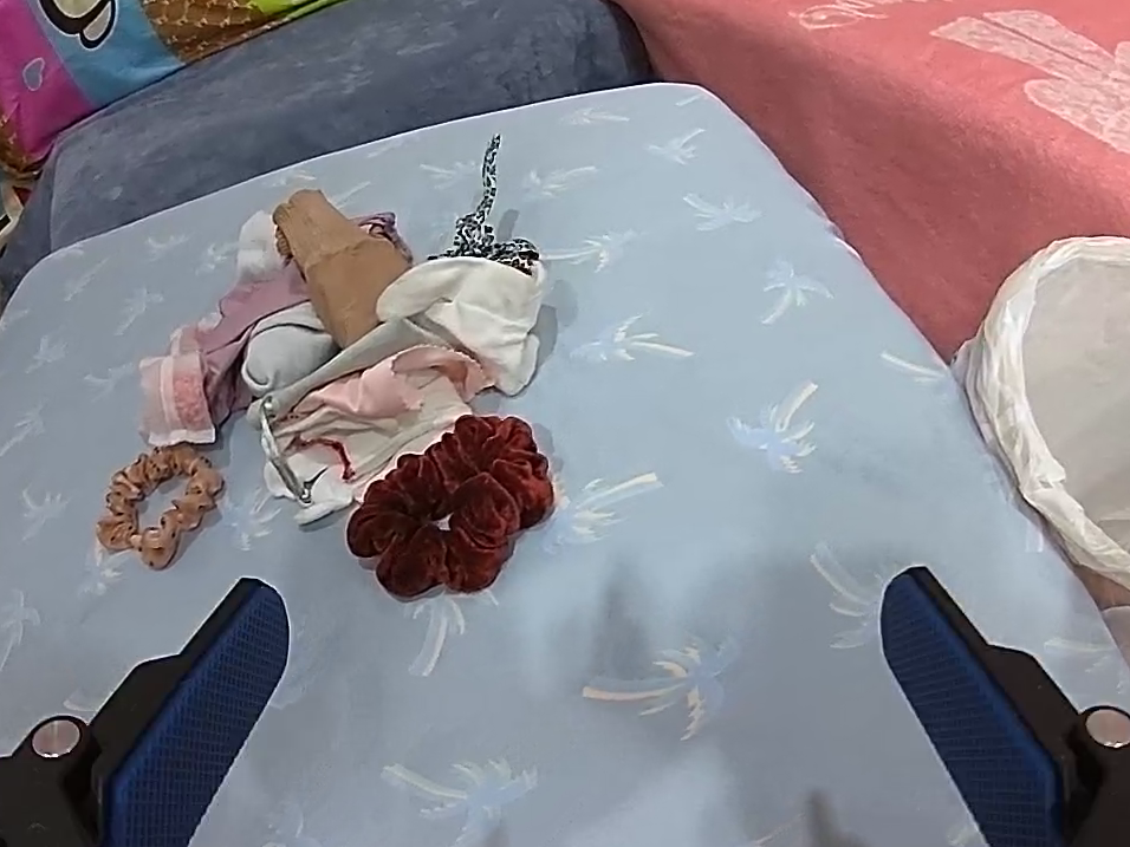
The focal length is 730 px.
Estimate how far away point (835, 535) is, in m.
0.277
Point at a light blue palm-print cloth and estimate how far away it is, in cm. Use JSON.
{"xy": [690, 425], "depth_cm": 32.5}
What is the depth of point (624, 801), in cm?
21.6
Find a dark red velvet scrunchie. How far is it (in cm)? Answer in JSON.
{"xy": [454, 506], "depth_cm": 28.8}
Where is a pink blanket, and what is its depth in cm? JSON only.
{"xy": [1045, 130], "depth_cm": 40.5}
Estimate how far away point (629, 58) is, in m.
0.823
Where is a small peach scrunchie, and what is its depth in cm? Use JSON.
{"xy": [158, 506], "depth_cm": 33.0}
